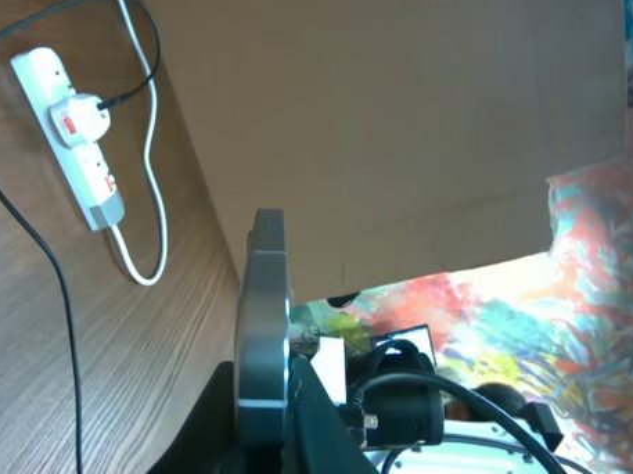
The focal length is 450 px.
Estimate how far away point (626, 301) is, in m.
2.30
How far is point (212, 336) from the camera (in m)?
0.79
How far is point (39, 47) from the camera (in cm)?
46.2
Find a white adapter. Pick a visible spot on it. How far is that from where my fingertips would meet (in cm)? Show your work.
Where the fingertips would meet: at (258, 384), depth ≈ 9.5 cm
White adapter: at (72, 119), depth ≈ 45.2 cm
Forward = object depth - fingertip depth = 45.2 - 9.5 = 35.7 cm
Right of the fingertips ≈ -19.1 cm
Down from the fingertips ≈ -14.0 cm
Distance = √(forward² + right² + down²) = √(35.7² + (-19.1)² + (-14.0)²) = 42.8 cm
